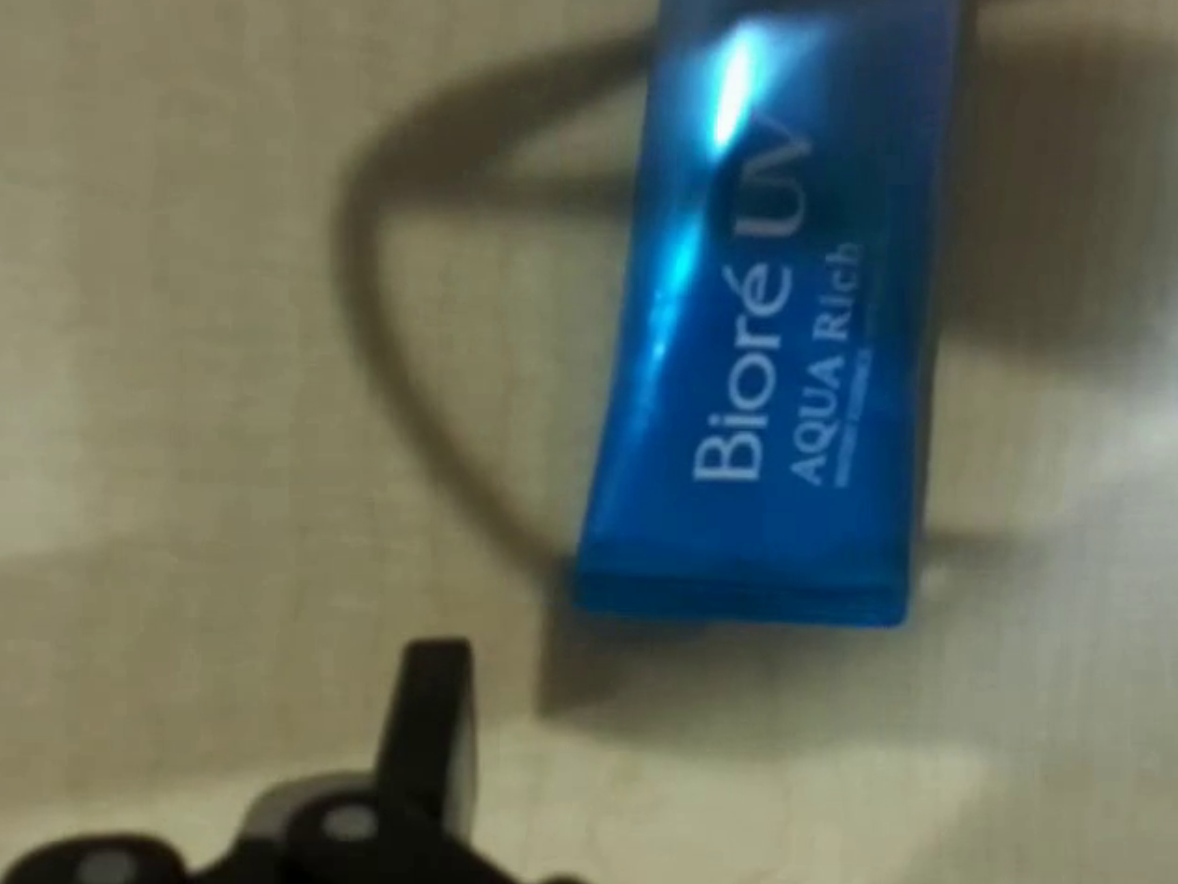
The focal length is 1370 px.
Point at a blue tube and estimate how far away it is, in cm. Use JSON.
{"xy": [765, 414], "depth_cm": 20.3}
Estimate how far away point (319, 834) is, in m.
0.11
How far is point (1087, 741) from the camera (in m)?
0.25
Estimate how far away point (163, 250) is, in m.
0.20
